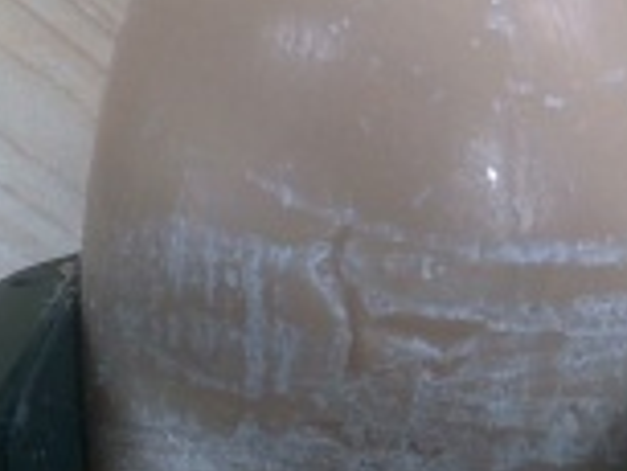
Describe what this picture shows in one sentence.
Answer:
A blurry close-up of a smooth, shiny, brownish-beige rounded object with whitish, cracked-looking marks across its lower part, with a pale wood-like surface behind it and something dark at the lower left.
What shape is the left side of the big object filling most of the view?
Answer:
Gently curved outward
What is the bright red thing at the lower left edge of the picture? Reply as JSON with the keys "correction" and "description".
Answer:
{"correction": "The thing at the lower left edge is not bright red; it is very dark, close to black or dark green.", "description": "a dark object, only partly in view"}
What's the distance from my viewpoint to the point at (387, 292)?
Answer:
About 67 millimetres from the camera.
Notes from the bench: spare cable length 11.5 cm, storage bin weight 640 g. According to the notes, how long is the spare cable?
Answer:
11.5 cm
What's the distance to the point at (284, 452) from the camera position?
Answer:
71 millimetres.
